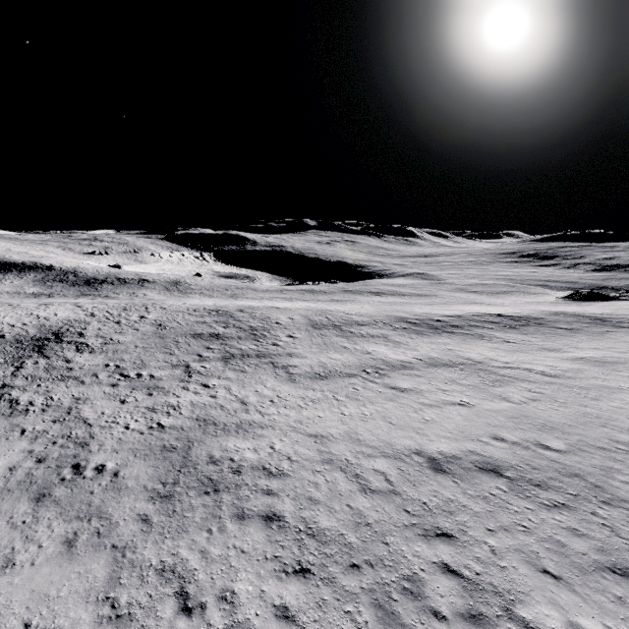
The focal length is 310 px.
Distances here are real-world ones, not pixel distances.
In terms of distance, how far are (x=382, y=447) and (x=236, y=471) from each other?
6.18m

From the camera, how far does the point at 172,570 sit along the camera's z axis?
8359 millimetres

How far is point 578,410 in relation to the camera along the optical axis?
53.1ft

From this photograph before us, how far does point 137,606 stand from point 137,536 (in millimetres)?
2434

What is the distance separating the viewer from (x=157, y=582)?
8.05 m

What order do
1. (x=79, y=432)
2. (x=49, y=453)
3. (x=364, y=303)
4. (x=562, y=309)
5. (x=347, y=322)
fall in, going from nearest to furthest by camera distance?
(x=49, y=453) < (x=79, y=432) < (x=347, y=322) < (x=562, y=309) < (x=364, y=303)

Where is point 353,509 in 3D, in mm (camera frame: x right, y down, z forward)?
(1250, 6281, 10125)

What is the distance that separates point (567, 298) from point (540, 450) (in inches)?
2844

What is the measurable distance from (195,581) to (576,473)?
12908mm

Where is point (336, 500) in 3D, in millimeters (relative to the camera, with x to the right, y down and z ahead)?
(743, 6255, 10562)

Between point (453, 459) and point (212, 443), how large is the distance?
10.5 metres

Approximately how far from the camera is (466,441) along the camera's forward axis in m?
13.7

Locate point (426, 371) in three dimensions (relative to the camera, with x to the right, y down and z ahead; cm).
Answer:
(839, 432, 2364)

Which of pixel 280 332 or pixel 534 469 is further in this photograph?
pixel 280 332

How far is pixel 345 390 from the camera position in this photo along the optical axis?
20438 millimetres

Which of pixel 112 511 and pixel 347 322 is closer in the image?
pixel 112 511

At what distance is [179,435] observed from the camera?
51.0 ft

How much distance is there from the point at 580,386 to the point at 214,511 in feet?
71.8

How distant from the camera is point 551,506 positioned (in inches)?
385

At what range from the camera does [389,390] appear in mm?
20188

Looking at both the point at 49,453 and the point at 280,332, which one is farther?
the point at 280,332

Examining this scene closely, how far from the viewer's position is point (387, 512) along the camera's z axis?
9914 millimetres

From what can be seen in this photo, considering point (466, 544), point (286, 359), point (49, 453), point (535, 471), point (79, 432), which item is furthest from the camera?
point (286, 359)
